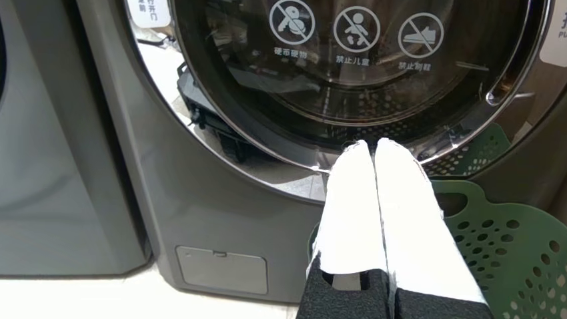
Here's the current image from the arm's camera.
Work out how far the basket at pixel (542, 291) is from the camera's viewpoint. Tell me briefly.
62.6 centimeters or so.
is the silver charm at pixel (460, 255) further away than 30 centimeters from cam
I don't see the silver charm anywhere in the frame.
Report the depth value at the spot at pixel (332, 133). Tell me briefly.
Looks like 58.1 centimeters.
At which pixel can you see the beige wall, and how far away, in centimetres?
This image doesn't seem to have a beige wall in it.
